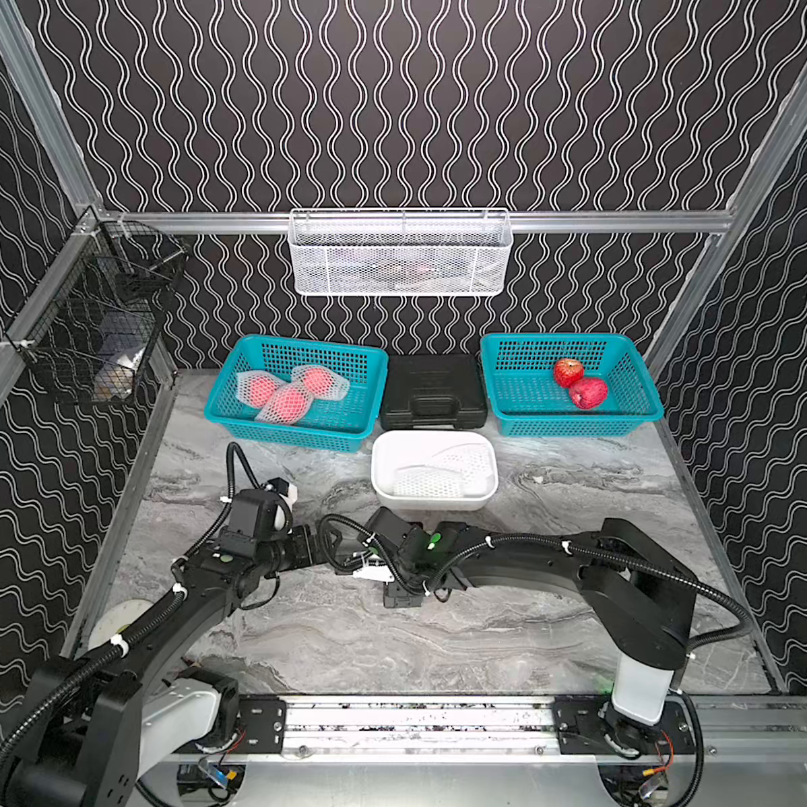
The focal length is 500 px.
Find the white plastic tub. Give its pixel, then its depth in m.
(416, 469), 0.983 m
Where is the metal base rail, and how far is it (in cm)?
(482, 738), 75.4 cm
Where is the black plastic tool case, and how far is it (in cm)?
(422, 392), 111.4 cm
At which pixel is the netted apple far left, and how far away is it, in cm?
(254, 386), 109.9 cm
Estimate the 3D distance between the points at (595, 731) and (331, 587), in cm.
46.4
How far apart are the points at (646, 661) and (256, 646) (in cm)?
59.8
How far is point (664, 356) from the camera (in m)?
1.19
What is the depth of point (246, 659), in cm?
82.5
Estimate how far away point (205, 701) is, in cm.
62.1
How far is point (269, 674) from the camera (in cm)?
81.1
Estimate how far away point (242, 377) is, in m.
1.11
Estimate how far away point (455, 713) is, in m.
0.78
